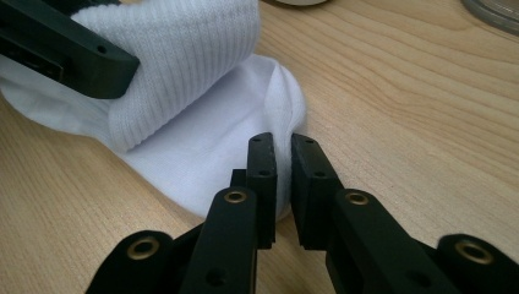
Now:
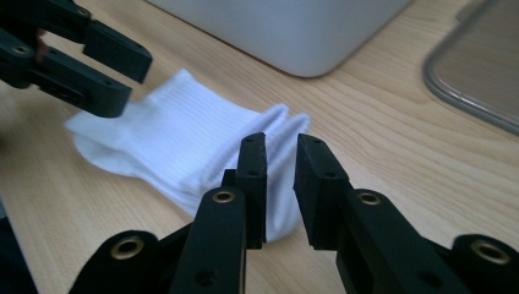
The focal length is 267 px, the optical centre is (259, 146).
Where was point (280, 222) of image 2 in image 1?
hidden
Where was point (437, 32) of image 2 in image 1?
out of view
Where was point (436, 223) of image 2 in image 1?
[490, 186]
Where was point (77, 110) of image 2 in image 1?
[13, 65]
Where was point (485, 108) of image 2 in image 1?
out of view
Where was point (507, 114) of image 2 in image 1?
out of view
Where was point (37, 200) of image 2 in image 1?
out of view
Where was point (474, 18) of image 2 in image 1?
out of view
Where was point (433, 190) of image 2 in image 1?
[483, 142]
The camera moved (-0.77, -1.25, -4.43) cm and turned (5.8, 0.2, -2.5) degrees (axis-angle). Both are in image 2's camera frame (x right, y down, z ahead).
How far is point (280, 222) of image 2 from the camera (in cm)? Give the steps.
In image 1: hidden, so can't triangulate
Depth by eye: about 14.1 cm
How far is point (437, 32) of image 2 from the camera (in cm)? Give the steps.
In image 1: out of view, so can't triangulate
Depth by eye: about 23.8 cm
